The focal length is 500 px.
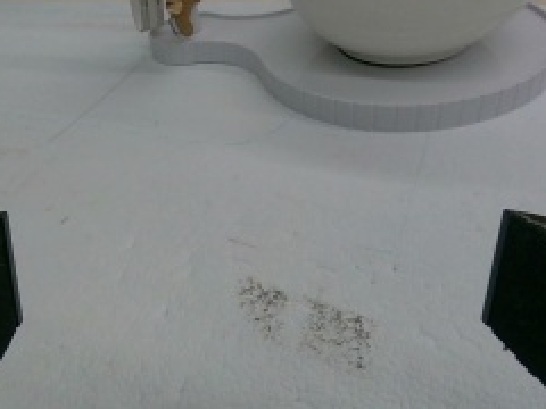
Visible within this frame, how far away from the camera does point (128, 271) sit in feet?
0.660

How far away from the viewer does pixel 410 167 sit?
241 mm

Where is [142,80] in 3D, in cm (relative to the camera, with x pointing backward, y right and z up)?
(-33.1, -9.0, 8.5)

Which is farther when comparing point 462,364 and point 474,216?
point 474,216

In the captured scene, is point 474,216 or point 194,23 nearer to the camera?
point 474,216

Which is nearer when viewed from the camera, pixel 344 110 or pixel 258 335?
pixel 258 335

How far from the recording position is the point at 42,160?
269mm

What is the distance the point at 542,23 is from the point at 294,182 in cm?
18.7

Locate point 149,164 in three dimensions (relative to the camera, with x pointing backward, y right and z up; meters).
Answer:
(-0.258, -0.066, 0.021)

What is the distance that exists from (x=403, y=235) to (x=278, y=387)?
83 millimetres

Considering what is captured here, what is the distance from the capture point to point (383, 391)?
0.521ft

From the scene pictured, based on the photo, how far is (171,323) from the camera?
18.1cm

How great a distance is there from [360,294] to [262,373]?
0.048 metres

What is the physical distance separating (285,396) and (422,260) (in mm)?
77

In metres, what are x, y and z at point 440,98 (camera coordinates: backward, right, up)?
(-0.258, 0.080, 0.052)

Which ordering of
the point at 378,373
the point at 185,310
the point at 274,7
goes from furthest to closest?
the point at 274,7
the point at 185,310
the point at 378,373

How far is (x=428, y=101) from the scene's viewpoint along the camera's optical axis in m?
0.258

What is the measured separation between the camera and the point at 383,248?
0.204 m

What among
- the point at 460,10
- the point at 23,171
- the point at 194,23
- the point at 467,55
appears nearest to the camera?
the point at 460,10

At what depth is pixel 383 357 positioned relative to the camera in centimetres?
16.8

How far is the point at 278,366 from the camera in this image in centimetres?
16.6

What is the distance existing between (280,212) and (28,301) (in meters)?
0.114

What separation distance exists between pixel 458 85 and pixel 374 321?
14.6 centimetres
